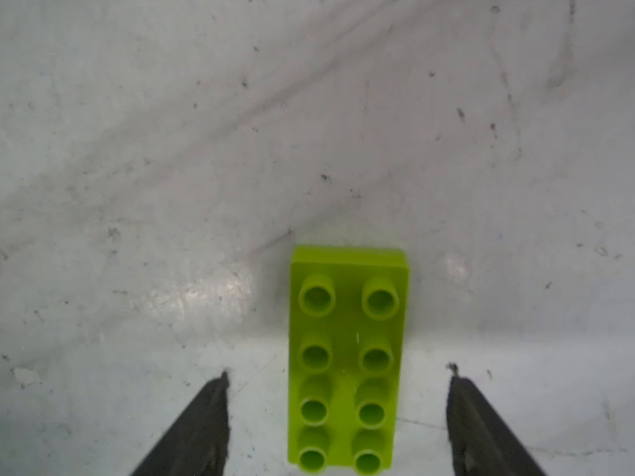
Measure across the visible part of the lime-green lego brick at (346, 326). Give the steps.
Physical span ≈ 6.2 cm
Edges: (340, 466), (350, 248)
Span in the image = √((350 − 340)² + (466 − 248)²) = 218 px
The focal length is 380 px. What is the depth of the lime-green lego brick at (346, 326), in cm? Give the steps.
Depth = focal length × physical span / span in the image = 380 × 6.2 / 218 = 10.8 cm
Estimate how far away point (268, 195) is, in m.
0.107
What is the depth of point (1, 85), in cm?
10.1
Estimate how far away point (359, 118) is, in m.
0.101
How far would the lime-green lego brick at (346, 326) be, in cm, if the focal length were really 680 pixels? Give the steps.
Depth = focal length × physical span / span in the image = 680 × 6.2 / 218 = 19.3 cm
